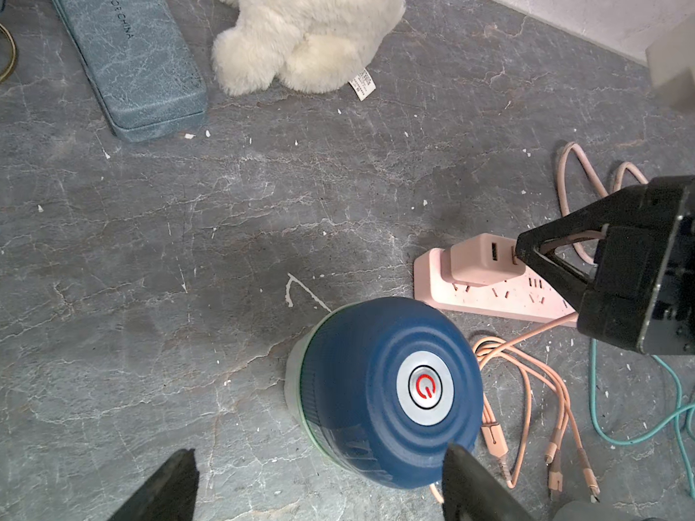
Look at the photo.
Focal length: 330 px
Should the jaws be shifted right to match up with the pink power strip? yes
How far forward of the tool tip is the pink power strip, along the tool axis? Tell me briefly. Roughly 7.6 inches.
